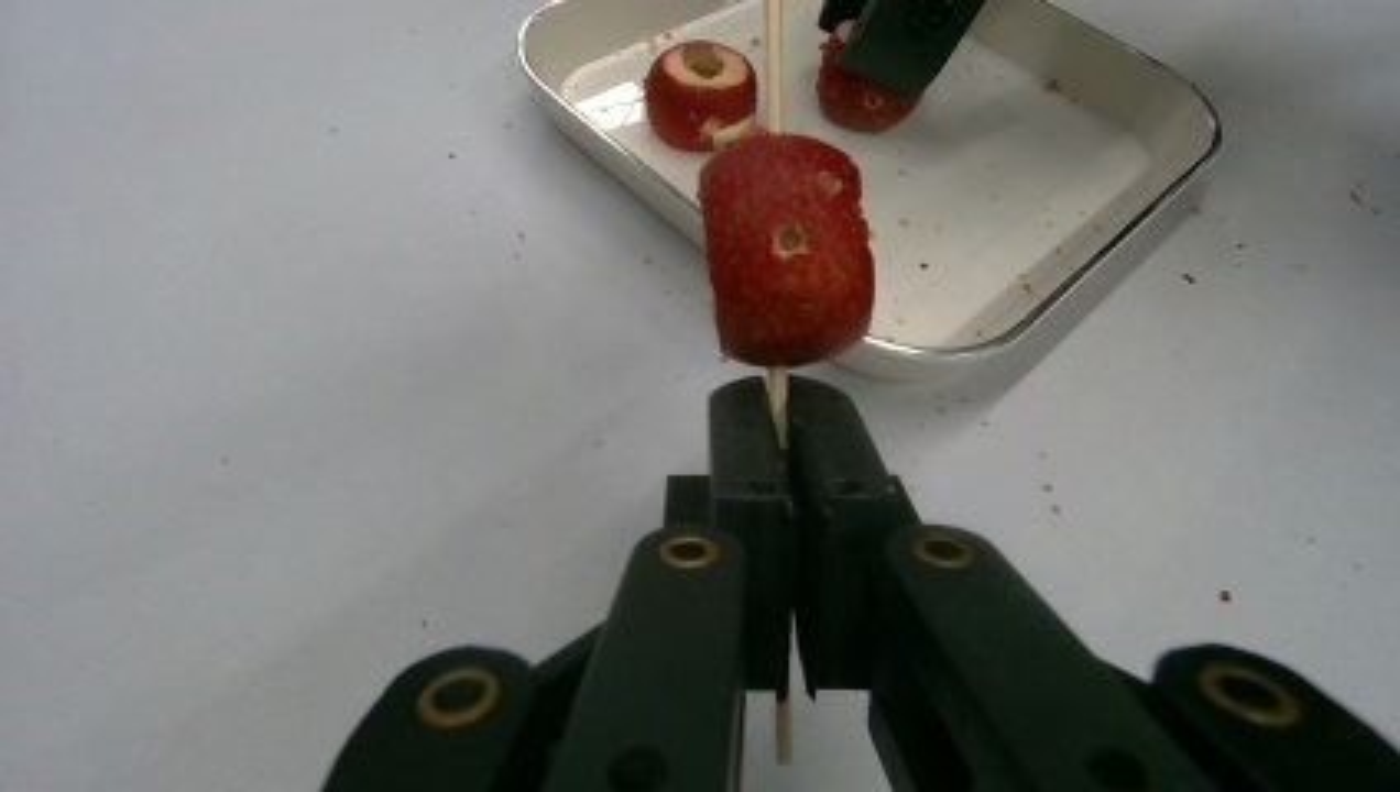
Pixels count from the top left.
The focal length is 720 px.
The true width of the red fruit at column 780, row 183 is 1.7 centimetres.
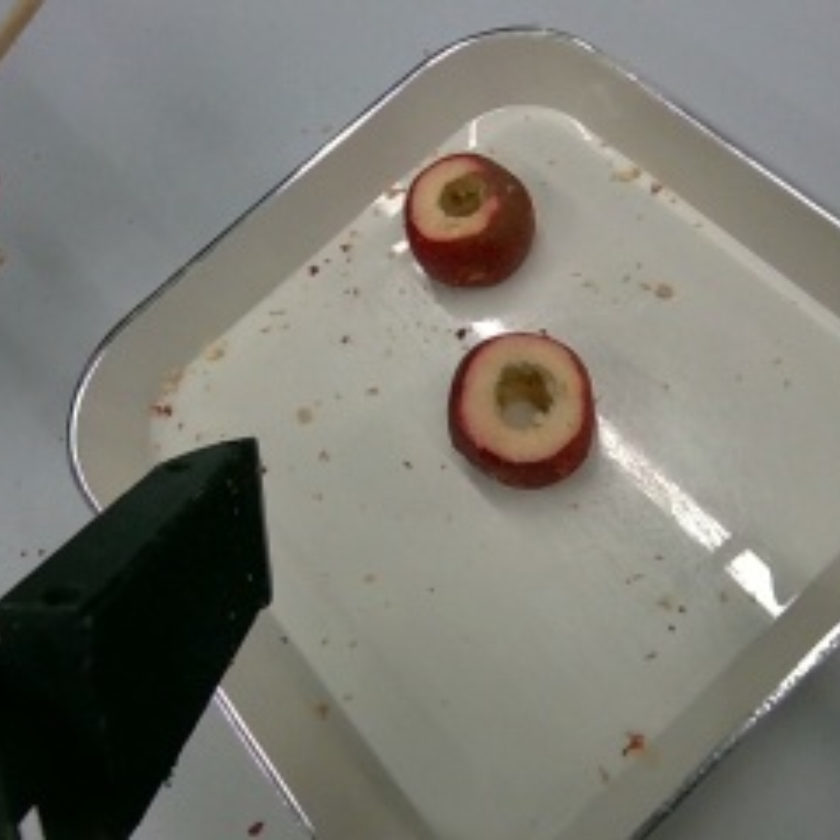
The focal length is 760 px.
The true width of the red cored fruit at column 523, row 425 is 2.7 centimetres.
